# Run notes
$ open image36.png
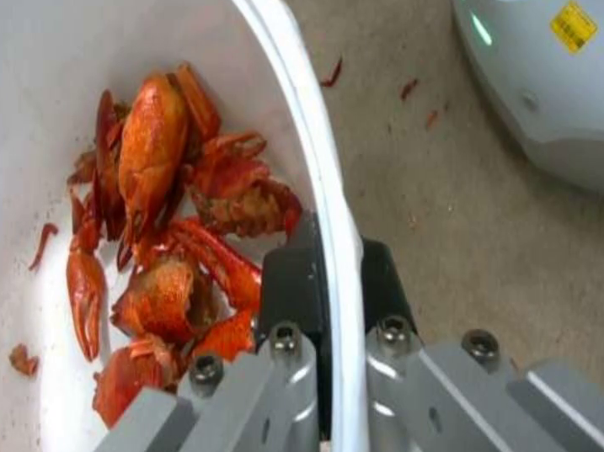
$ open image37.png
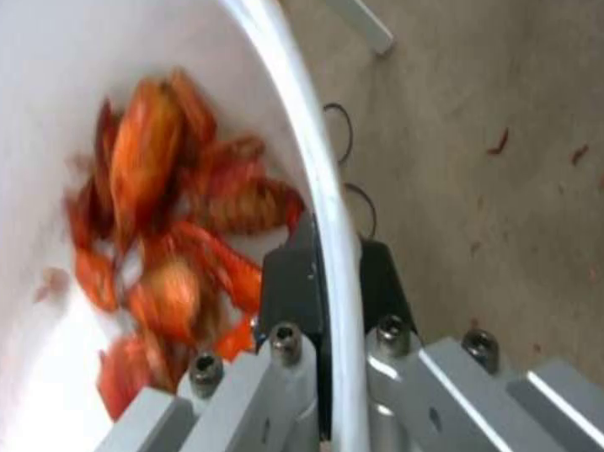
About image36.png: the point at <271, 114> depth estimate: 165 mm
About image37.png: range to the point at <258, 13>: 120 mm
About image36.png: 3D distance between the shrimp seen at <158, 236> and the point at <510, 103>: 563 mm
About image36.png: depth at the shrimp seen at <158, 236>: 184 mm
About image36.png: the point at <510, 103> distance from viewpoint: 594 mm
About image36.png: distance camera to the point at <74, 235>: 202 mm
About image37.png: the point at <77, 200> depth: 199 mm
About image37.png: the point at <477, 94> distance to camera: 1087 mm
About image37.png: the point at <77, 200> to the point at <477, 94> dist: 1083 mm
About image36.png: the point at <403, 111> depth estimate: 821 mm
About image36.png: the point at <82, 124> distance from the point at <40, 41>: 36 mm
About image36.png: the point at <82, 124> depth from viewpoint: 198 mm
